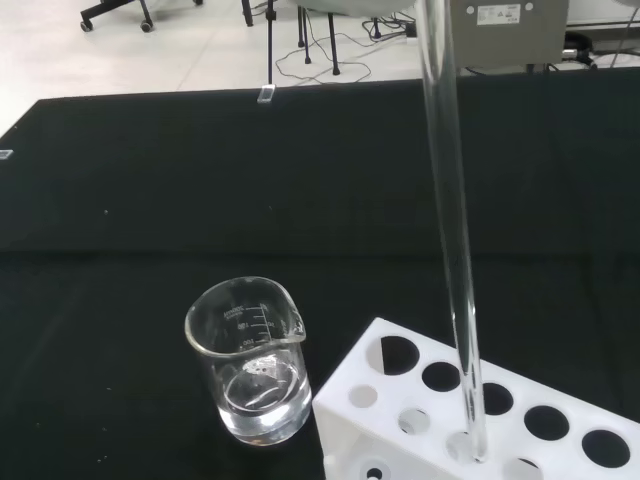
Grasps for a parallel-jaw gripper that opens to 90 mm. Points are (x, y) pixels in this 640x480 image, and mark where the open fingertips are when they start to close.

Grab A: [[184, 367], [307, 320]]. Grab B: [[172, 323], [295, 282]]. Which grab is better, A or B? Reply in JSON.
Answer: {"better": "A", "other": "slips"}

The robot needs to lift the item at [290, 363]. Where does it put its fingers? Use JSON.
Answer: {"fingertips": [[179, 366], [313, 322]]}

